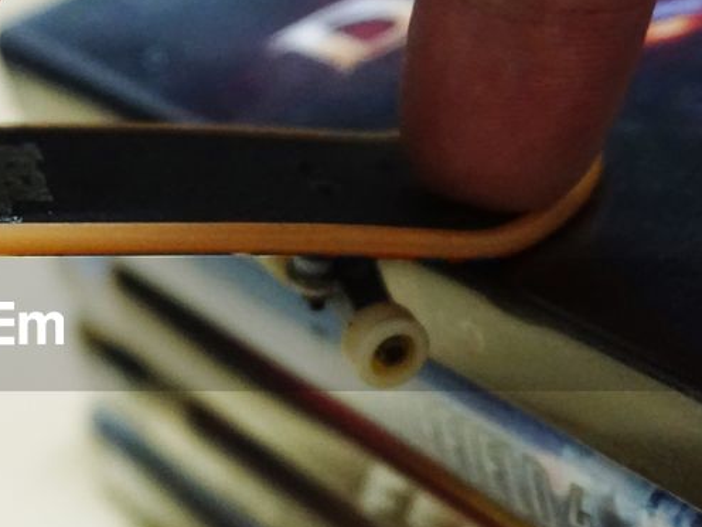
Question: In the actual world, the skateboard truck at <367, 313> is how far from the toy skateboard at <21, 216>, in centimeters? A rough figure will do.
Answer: 3 cm

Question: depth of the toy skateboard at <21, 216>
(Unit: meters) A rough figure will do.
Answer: 0.17 m

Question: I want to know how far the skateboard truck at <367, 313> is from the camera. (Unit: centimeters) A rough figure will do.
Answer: 18 cm

